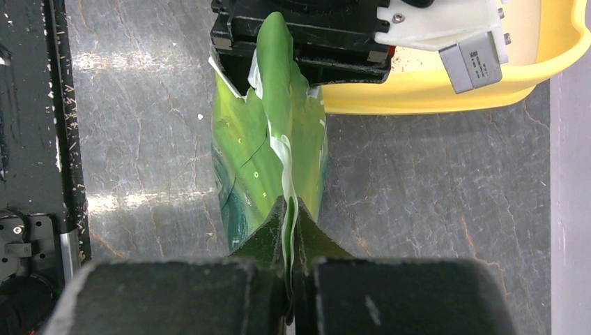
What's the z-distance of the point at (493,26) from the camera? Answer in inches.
5.5 inches

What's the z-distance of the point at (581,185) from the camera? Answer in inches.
18.4 inches

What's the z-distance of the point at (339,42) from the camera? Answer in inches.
5.8 inches

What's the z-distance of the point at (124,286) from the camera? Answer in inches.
1.3 inches

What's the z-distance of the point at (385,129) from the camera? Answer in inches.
17.4 inches

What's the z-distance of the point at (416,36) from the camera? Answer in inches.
5.8 inches

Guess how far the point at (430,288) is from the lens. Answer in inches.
1.3 inches

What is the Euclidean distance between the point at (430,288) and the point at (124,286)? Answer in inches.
1.3 inches

